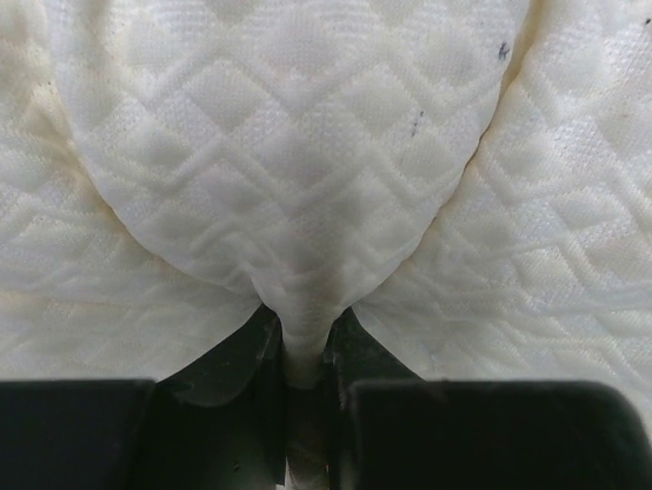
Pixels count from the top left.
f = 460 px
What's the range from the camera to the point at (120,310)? ~12.4 cm
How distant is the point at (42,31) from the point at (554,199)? ~10.3 cm
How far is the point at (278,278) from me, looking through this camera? ~10.8 cm
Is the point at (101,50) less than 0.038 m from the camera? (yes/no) no
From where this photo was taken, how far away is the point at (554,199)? ~9.6 cm
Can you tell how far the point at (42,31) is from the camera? ~7.9 cm
